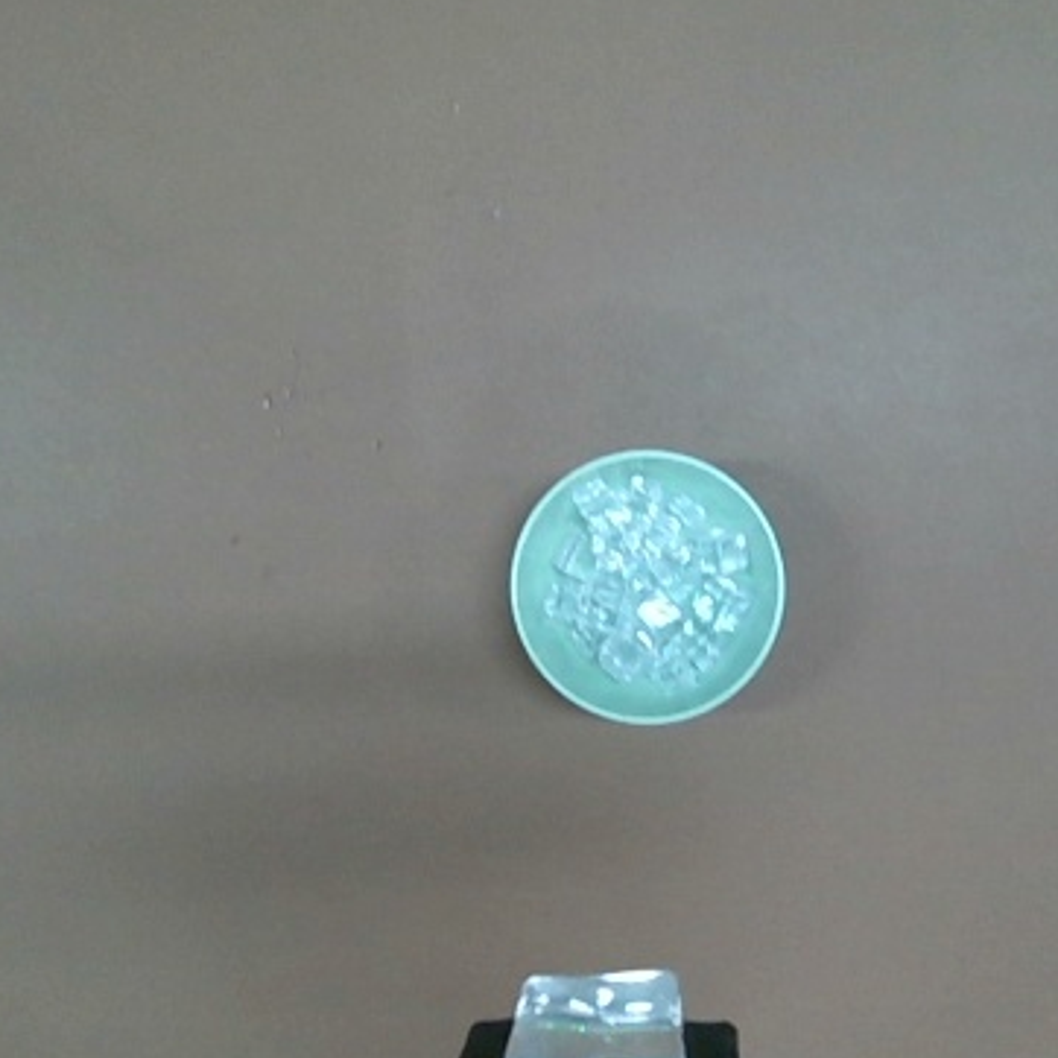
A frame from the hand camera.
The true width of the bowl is 13.5 cm.
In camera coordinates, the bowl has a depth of 57.7 cm.
